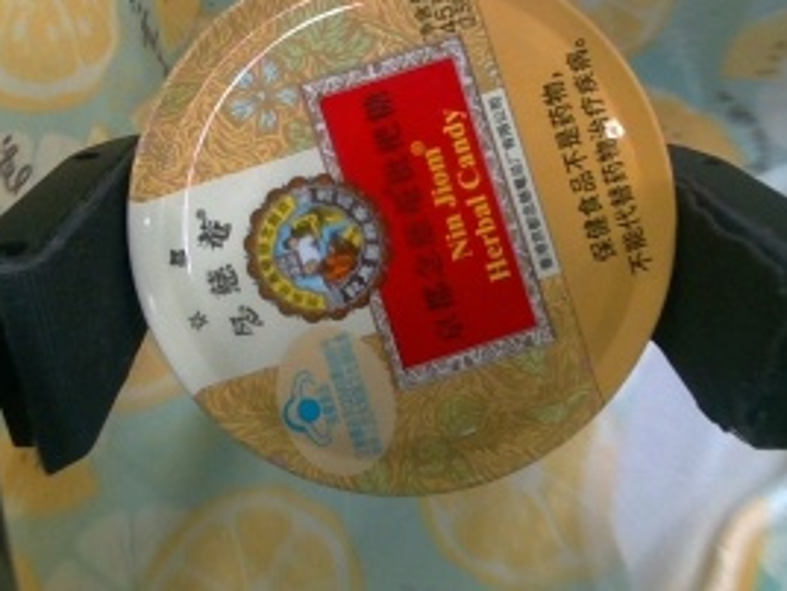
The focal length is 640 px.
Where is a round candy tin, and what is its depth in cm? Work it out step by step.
Pixel: (403, 198)
Edge pixels: (130, 220), (673, 220)
Apparent size = 673 - 130 = 543 px
Real size ≈ 6.4 cm
Distance = focal length * real size / apparent size = 640 * 6.4 / 543 = 7.5 cm
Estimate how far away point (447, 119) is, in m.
0.074
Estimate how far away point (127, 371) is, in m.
0.085
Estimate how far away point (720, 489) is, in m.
0.166
